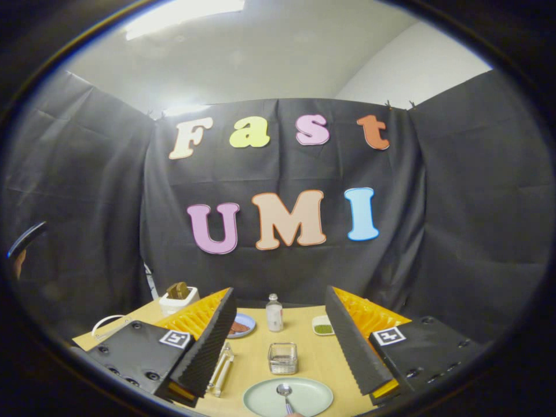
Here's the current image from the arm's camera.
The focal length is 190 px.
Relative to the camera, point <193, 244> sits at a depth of 95 centimeters.
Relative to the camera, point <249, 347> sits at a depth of 47 centimeters.
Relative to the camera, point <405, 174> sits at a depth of 92 centimeters.
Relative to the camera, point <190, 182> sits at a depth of 100 centimeters.
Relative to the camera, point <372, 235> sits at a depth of 90 centimeters.
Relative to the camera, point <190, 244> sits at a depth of 95 centimeters.
